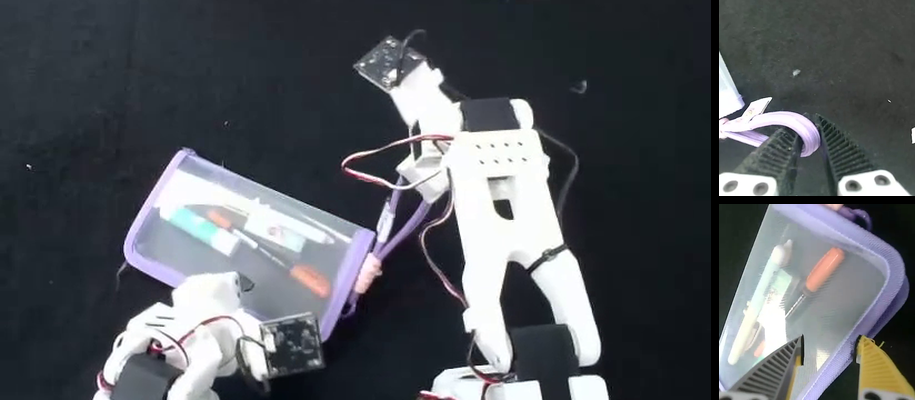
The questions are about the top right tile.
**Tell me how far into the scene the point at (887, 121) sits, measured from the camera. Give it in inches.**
8.2 in

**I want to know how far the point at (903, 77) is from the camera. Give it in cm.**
19.8 cm

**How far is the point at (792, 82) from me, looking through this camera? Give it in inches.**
7.5 in

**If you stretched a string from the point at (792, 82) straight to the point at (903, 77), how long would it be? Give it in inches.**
4.7 in

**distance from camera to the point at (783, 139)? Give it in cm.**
10.7 cm

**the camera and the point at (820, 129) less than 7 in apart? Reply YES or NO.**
YES

